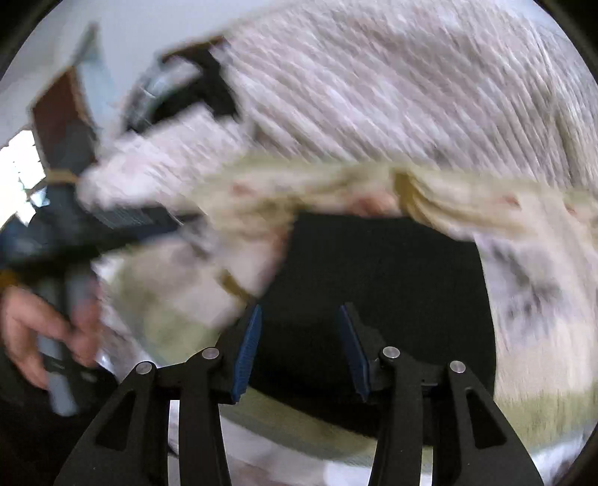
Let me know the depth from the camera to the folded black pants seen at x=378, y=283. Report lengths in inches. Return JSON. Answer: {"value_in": 7.6}
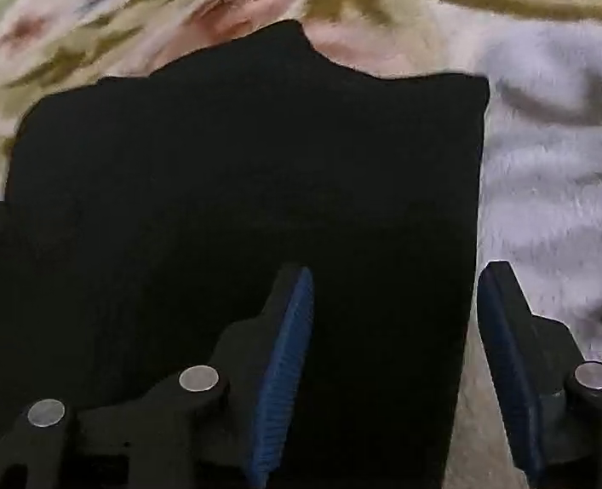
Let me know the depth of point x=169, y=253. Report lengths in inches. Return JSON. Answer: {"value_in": 6.9}
